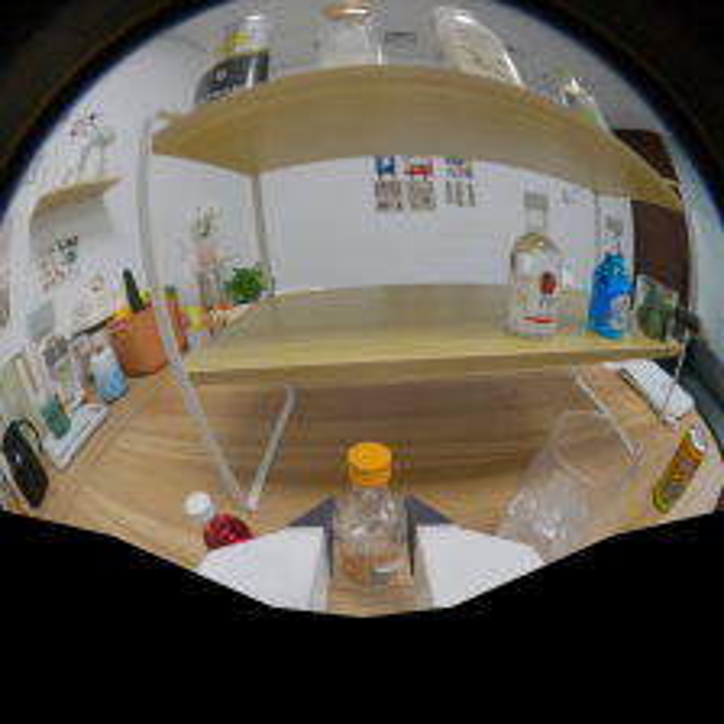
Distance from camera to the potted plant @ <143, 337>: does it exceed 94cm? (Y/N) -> N
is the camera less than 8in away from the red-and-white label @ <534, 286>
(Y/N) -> Y
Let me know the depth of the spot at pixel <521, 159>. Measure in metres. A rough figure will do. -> 0.20m or so.
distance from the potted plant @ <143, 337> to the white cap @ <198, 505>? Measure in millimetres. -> roughly 542mm
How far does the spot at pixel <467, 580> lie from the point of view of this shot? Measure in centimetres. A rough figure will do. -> The spot at pixel <467, 580> sits about 5cm away.
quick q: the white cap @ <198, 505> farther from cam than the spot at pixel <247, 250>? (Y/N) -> N
